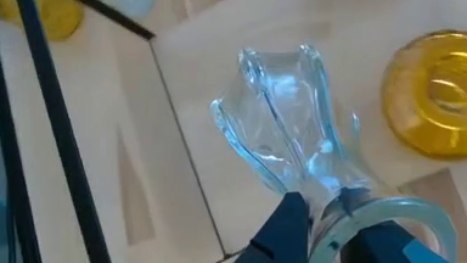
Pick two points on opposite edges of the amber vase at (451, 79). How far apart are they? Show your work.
Actual span ≈ 6.6 cm
Edges: (451, 31), (451, 158)
Span in the image = 158 - 31 = 127 px
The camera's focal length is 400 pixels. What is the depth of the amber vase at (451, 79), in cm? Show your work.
Distance = focal length * actual span / span in the image = 400 * 6.6 / 127 = 20.8 cm
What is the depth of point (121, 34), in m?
0.408
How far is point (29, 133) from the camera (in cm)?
42.2
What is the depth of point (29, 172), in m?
0.417
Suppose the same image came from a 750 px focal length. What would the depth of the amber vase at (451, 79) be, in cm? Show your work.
Distance = focal length * actual span / span in the image = 750 * 6.6 / 127 = 39.0 cm
